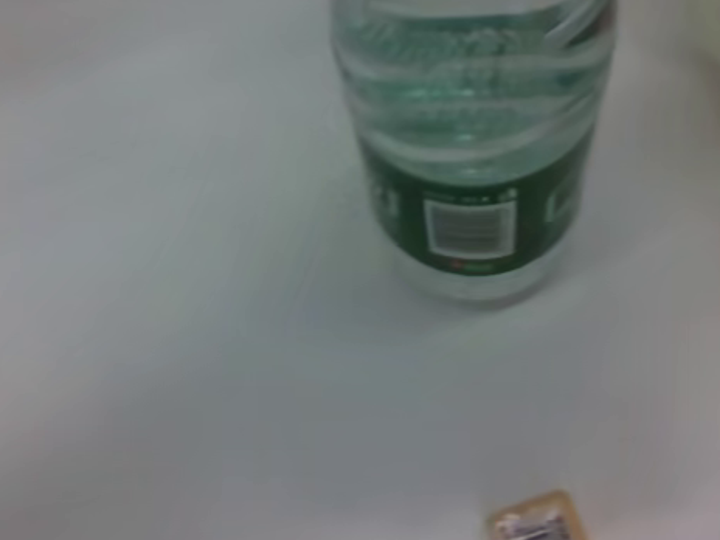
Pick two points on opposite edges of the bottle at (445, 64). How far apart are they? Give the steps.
Actual size ≈ 5.5 cm
Endpoints: (337, 64), (610, 64)
Size in pixels = 610 - 337 = 273 px
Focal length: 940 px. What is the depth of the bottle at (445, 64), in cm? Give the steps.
Distance = focal length * actual size / size in pixels = 940 * 5.5 / 273 = 18.9 cm
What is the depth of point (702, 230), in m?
0.271
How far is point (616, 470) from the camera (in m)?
0.246
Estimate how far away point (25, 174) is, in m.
0.314
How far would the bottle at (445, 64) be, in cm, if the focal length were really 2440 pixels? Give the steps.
Distance = focal length * actual size / size in pixels = 2440 * 5.5 / 273 = 49.2 cm
